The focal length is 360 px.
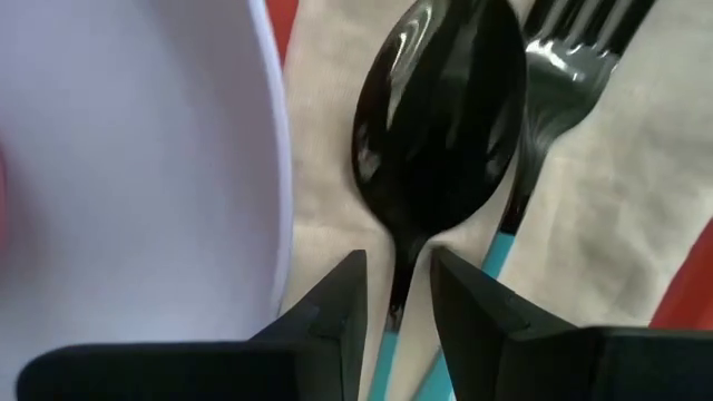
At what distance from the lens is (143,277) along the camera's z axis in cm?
12.3

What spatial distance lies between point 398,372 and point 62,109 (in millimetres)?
138

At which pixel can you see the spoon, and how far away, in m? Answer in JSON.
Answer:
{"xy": [439, 121], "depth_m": 0.097}

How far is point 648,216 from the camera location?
3.94 inches

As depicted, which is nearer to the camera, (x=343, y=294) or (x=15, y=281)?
(x=343, y=294)

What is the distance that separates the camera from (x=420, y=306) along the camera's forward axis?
115 millimetres

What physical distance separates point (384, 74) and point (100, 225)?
10.6 centimetres

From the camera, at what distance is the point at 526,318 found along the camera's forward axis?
63 millimetres

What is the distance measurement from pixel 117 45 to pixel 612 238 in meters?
0.156

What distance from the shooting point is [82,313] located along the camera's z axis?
5.08 inches

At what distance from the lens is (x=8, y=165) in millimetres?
118

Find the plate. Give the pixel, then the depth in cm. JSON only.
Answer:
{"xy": [134, 167], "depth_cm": 11.5}

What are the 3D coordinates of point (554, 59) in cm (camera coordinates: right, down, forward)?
(5.0, -3.7, 9.3)

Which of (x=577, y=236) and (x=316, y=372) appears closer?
(x=316, y=372)

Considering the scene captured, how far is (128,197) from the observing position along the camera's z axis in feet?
0.385

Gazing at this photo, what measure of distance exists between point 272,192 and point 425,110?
0.168ft

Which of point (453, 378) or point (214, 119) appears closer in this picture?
point (453, 378)

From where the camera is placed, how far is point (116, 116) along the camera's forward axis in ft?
0.366

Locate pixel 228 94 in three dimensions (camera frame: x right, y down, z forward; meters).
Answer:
(-0.038, -0.031, 0.104)
